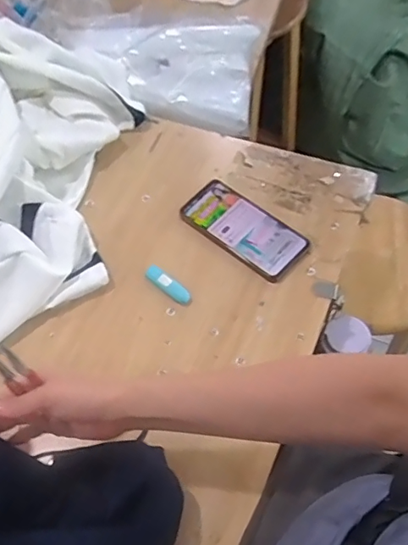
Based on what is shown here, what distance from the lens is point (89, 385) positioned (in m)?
0.540

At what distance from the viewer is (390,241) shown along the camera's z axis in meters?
0.914

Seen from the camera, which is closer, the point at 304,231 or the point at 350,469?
the point at 350,469

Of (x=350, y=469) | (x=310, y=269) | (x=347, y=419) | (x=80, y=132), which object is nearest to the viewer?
(x=347, y=419)

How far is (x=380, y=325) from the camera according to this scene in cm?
83.7

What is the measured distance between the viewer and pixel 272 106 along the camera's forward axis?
1406 mm

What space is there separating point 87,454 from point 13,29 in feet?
1.874

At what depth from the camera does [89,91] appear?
733 millimetres

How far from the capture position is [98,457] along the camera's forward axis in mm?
462

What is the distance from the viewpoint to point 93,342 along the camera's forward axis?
22.81 inches

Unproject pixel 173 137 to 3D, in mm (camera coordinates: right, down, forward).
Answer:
(-49, -184, 781)

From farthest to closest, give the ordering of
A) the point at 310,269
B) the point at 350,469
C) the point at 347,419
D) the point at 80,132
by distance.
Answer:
the point at 80,132 → the point at 310,269 → the point at 350,469 → the point at 347,419

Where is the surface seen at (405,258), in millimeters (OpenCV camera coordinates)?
(337, -10, 906)

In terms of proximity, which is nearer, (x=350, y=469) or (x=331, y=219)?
(x=350, y=469)

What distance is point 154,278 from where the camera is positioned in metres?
0.630

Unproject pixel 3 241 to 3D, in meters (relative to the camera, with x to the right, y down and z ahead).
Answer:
(-0.238, -0.032, 0.584)

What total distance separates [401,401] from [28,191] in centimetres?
47.5

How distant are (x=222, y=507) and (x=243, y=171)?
457 millimetres

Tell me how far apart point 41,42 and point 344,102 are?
0.991 metres

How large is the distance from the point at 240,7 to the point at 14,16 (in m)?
0.402

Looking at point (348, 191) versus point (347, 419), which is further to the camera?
point (348, 191)

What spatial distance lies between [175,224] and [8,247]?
0.218 m

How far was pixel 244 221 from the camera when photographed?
67.8 cm
